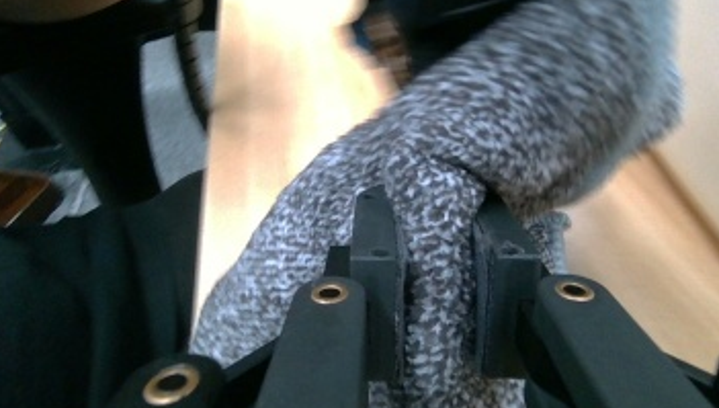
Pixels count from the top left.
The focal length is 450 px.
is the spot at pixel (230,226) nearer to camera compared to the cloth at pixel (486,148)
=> no
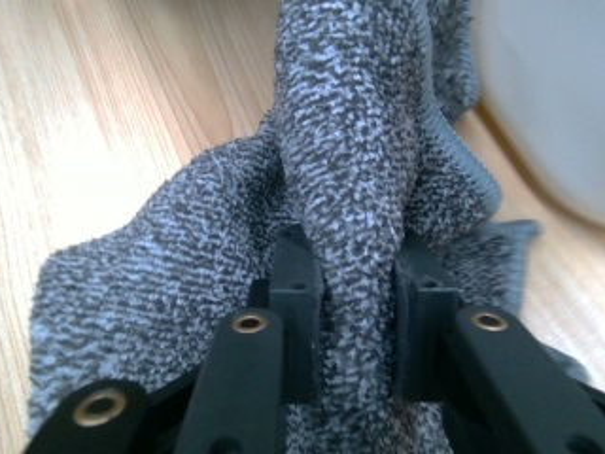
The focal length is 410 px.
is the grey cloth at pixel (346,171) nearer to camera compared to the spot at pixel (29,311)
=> yes
